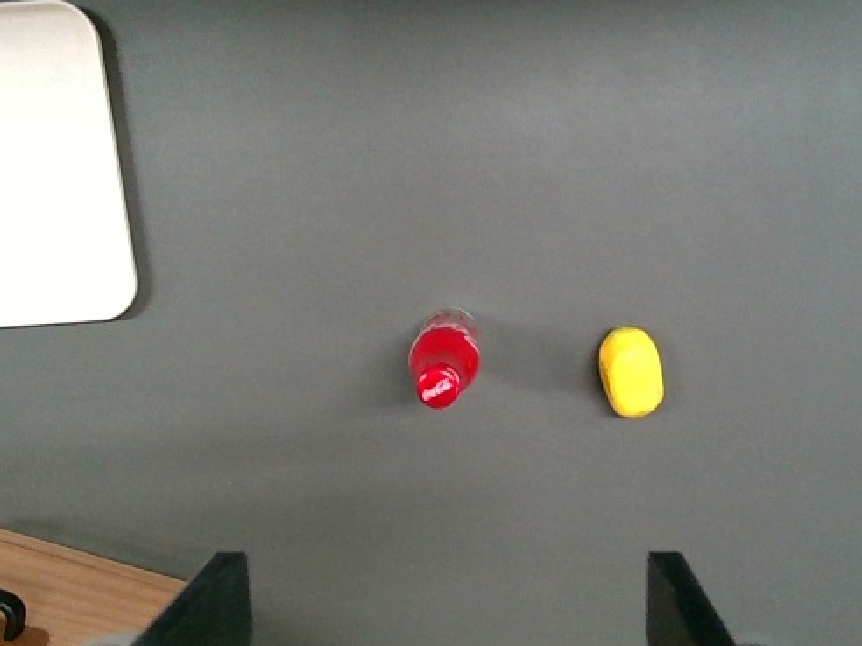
**Question:** How far off is the small red coke bottle at x=445, y=349 from whoever took this picture? (in cm) Return JSON.
**Answer:** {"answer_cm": 47.5}

